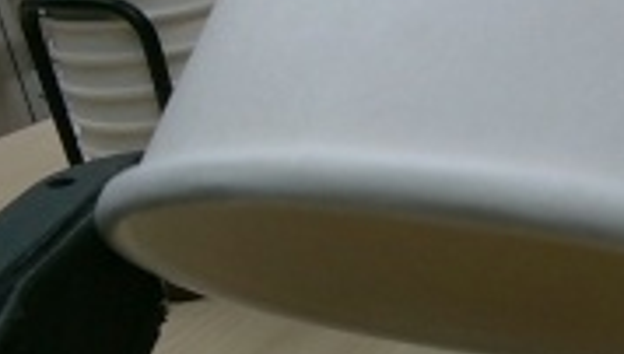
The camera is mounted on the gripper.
Query: The cup near column 545, row 22 is how far from the spot at pixel column 222, row 148, in meters? Return JSON.
Result: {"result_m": 0.031}
Query: How far off is the cup near column 545, row 22 from whoever took this picture, in meters? Return JSON.
Result: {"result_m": 0.064}
Query: What depth would a depth sensor at the camera report for the spot at pixel column 40, row 141, in meters? Return JSON.
Result: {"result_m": 0.537}
Query: Work out how far the spot at pixel column 57, row 120 is from the camera's viewpoint. I need it in meters. Return JSON.
Result: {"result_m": 0.343}
Query: Could you tell me how far apart the spot at pixel column 8, row 152 and the spot at pixel column 306, row 54 really are, in meters? Return JSON.
Result: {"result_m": 0.496}
